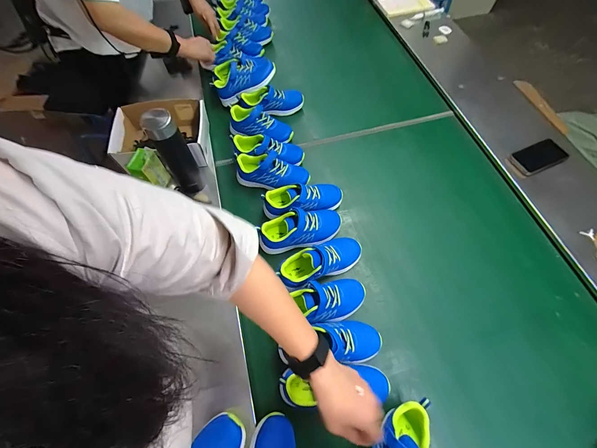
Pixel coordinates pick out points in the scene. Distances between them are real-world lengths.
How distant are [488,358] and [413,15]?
1.177 m

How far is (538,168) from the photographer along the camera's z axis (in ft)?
2.377

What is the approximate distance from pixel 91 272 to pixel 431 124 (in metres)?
0.896

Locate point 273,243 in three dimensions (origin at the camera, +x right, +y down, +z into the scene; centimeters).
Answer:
(-5.7, 4.5, 62.6)

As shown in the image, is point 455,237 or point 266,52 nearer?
point 455,237

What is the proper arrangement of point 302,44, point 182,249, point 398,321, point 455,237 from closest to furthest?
point 182,249 < point 398,321 < point 455,237 < point 302,44

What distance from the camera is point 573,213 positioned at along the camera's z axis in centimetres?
67.1

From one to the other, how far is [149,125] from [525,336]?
0.902 m

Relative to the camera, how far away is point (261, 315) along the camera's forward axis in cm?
34.5

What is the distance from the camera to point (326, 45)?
1.184 m

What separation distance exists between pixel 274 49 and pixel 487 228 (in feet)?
3.193

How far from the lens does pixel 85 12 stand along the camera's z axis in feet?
2.236

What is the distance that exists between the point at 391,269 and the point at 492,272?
230 mm

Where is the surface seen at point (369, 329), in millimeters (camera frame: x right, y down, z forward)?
(145, 215, 548)

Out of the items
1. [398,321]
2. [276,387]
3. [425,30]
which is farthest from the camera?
[425,30]

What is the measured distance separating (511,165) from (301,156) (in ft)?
1.906

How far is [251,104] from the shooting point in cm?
85.4

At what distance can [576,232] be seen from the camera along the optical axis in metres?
0.651

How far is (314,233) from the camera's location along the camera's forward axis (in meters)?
0.640

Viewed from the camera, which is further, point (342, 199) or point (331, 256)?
point (342, 199)

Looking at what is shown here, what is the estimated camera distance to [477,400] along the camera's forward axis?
0.563 metres

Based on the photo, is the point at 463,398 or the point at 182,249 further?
the point at 463,398

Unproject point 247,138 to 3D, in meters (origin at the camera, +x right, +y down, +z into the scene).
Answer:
(-0.149, -0.248, 0.781)
